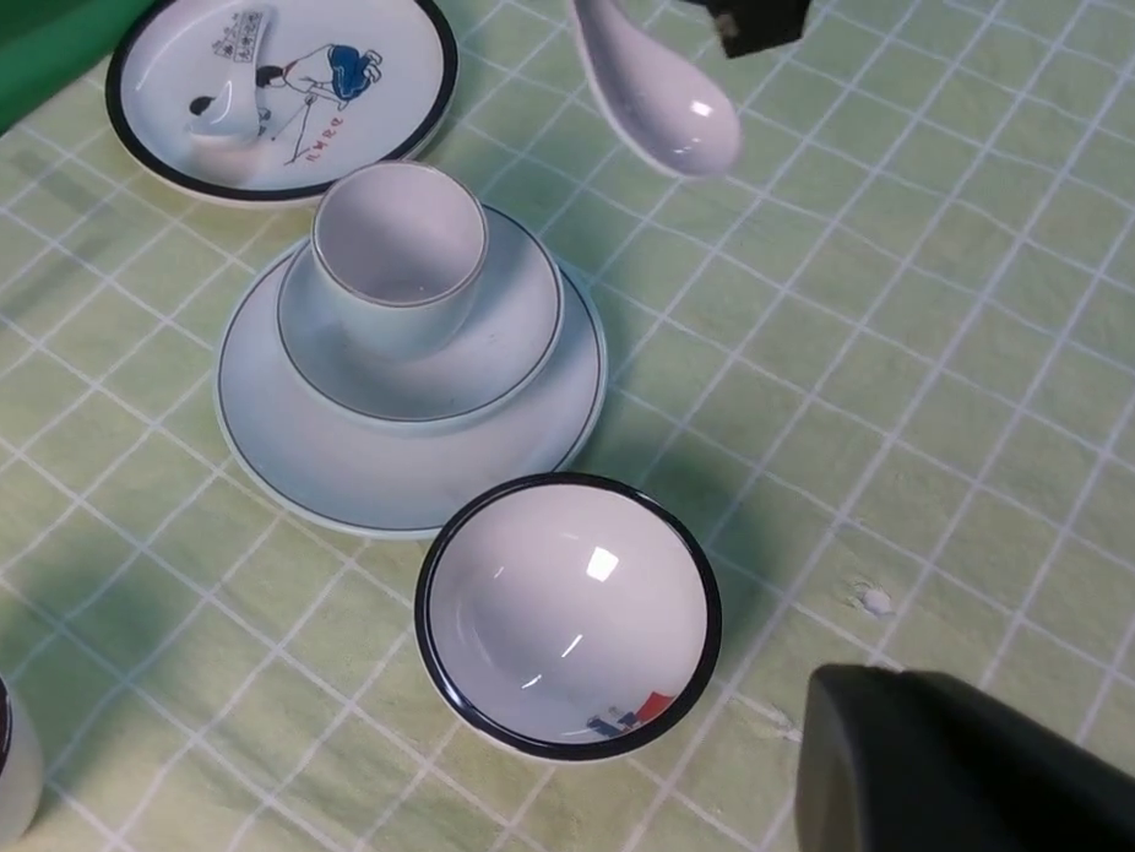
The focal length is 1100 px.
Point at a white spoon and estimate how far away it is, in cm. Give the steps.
Position in the image: (669, 112)
Edge pixels: (614, 127), (676, 52)
Apparent span = √((676 - 614)² + (127 - 52)²) = 97 px
True span ≈ 3.3 cm
Distance from the camera = focal length × true span / apparent span = 1100 × 3.3 / 97 = 37.4 cm
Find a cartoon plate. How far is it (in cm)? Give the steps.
Position in the image: (353, 65)
Edge pixels: (107, 103), (447, 103)
Apparent span = 447 - 107 = 340 px
True span ≈ 18.0 cm
Distance from the camera = focal length × true span / apparent span = 1100 × 18.0 / 340 = 58.2 cm
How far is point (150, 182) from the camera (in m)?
0.584
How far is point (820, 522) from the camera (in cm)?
47.7
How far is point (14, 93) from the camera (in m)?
0.601
